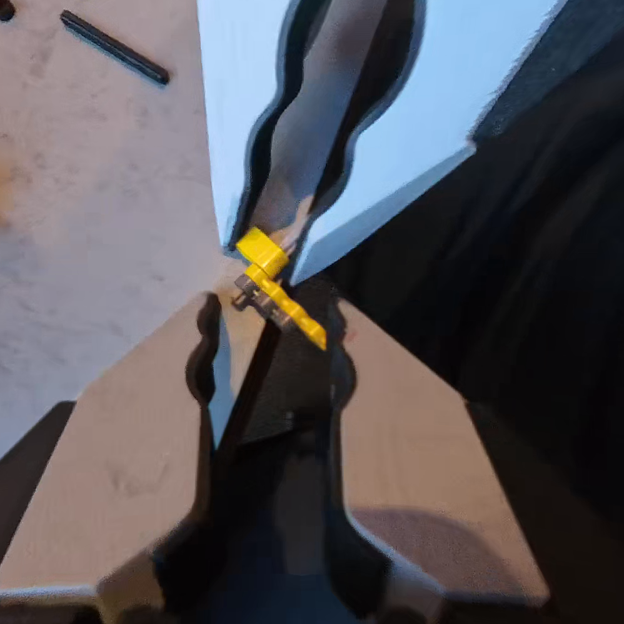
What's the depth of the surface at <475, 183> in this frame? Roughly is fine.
179 mm
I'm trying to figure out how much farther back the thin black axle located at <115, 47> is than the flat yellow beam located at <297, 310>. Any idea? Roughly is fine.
23 mm
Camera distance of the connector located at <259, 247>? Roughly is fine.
151 mm
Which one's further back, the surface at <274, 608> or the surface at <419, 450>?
the surface at <274, 608>
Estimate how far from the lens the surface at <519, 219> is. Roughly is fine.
164 mm
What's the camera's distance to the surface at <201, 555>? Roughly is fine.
72 mm
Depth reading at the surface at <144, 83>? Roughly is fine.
174 mm
